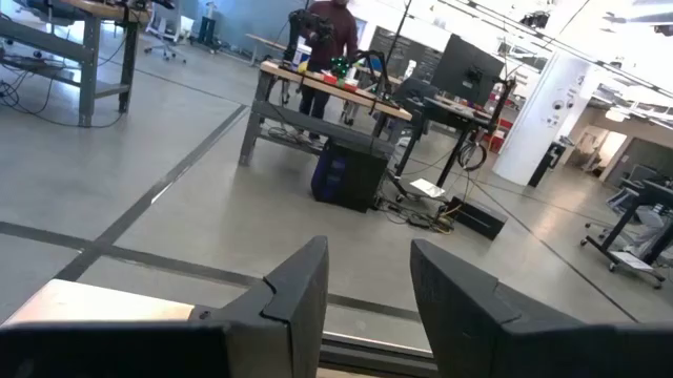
Query: Find how much deeper point <547, 132> is than point <284, 158> in this image. Give it in metres. Answer in JSON.
Result: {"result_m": 1.19}
Query: Between point <615, 106> and point <310, 196>, which is further from where the shot was taken? Answer in JSON.
Result: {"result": "point <615, 106>"}
Query: If I drew a straight line from point <236, 144> to point <284, 158>, how long would it be in metres? Answer in JSON.
Result: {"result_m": 0.37}
Query: From the viewpoint of this shot, is point <222, 152> under 2 metres away? Answer in JSON.
Result: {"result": false}
Query: Any idea how far point <615, 106> is from point <310, 196> in metres? Answer in JSON.
Result: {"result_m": 4.56}
Query: How far is point <236, 144> from where the picture was taken in metres? Answer in JSON.
Result: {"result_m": 2.57}
